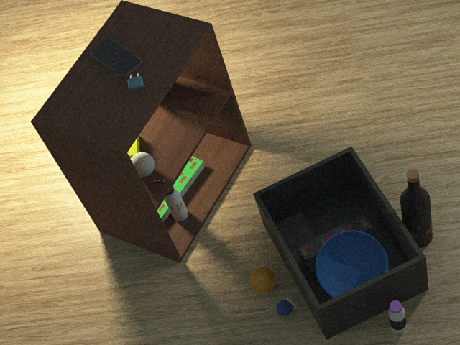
The bottle @ column 417, row 210 is at a depth of 2.35 m.
Point column 167, row 242 is at a depth of 2.55 m.
The bowl @ column 349, row 261 is at a depth of 2.45 m.
Point column 63, row 205 is at a depth of 2.84 m.
